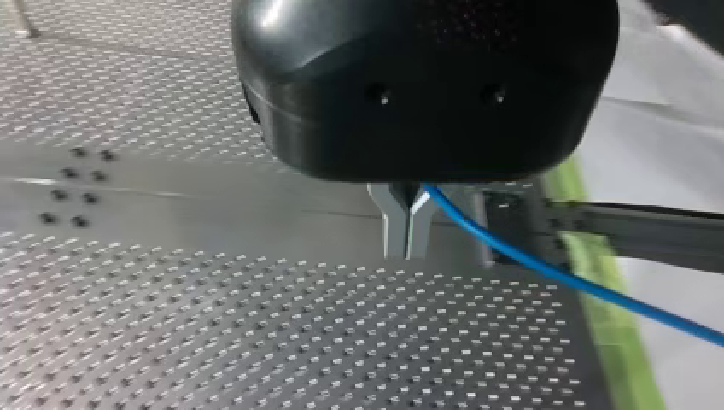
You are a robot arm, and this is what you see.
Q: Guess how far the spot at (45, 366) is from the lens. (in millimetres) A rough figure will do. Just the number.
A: 427
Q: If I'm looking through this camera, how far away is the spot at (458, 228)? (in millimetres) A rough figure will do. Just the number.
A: 571
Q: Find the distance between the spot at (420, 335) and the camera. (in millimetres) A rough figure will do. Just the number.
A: 488
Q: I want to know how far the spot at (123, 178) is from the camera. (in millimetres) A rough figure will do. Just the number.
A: 551
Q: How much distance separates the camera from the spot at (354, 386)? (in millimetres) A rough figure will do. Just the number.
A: 450
